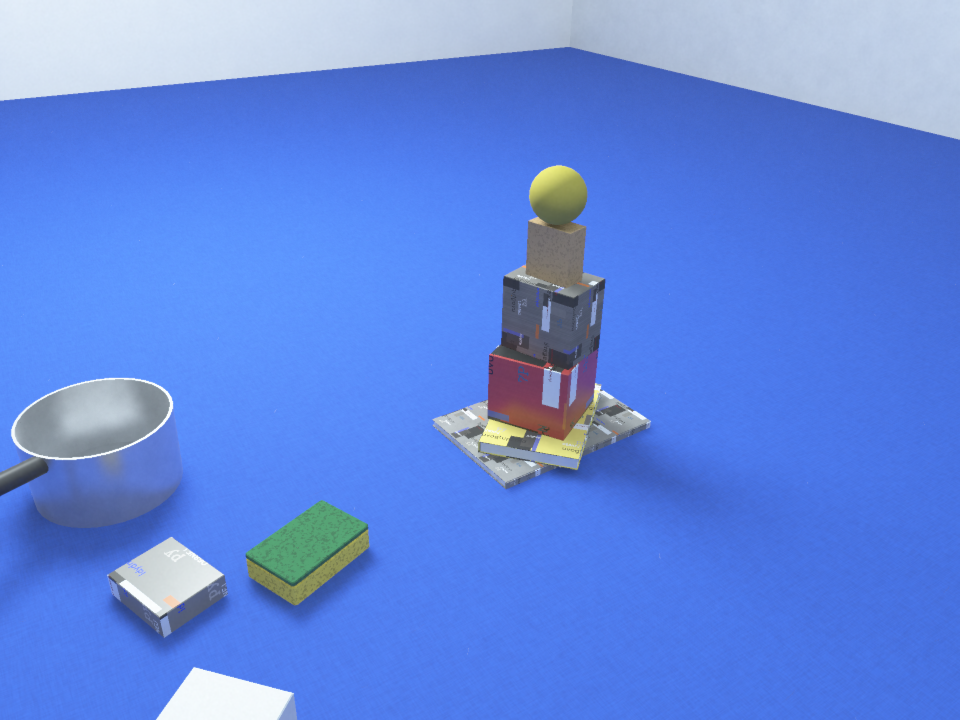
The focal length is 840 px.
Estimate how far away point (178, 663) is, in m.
0.777
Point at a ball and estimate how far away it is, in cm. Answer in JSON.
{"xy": [558, 195], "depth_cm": 93.5}
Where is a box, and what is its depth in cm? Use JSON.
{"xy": [167, 586], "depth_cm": 82.4}
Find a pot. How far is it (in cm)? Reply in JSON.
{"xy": [91, 432], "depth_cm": 105.3}
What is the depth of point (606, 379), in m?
1.241
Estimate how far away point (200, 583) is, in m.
0.828
